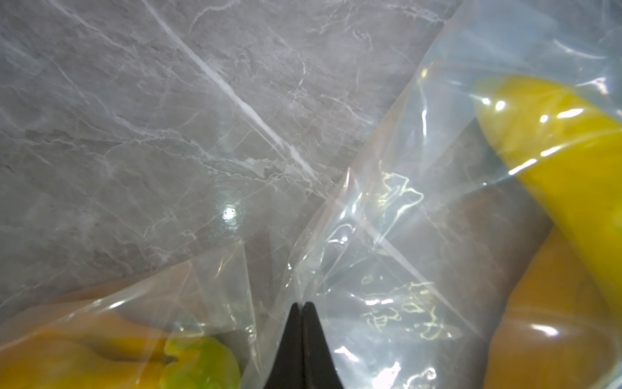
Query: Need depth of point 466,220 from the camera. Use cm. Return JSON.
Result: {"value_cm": 11.9}
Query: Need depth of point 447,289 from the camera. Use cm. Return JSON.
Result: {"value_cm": 11.8}
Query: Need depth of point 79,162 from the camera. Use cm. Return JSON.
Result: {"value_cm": 13.4}
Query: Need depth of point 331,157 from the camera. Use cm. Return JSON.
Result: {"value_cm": 12.6}
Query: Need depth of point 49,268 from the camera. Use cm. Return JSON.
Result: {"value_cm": 13.2}
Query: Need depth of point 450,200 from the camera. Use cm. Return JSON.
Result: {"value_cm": 12.0}
